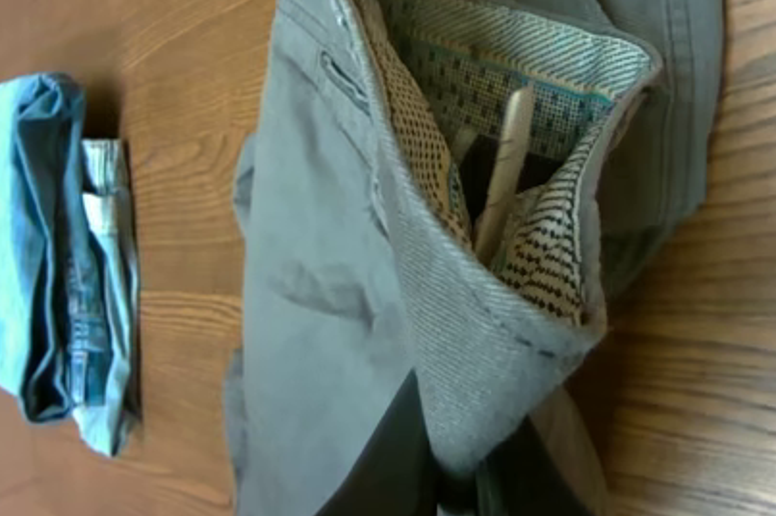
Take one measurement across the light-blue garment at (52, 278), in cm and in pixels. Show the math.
True size ≈ 30.3 cm
Opposite edges: (34, 76), (65, 415)
Size in the image = √((65 - 34)² + (415 - 76)²) = 340 px
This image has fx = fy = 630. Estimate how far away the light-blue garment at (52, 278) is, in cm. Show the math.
Distance from the camera = focal length × true size / size in the image = 630 × 30.3 / 340 = 56.1 cm
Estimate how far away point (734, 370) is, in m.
0.252
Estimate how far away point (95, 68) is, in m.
0.617
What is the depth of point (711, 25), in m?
0.246
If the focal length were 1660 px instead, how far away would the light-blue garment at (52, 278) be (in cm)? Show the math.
Distance from the camera = focal length × true size / size in the image = 1660 × 30.3 / 340 = 147.9 cm
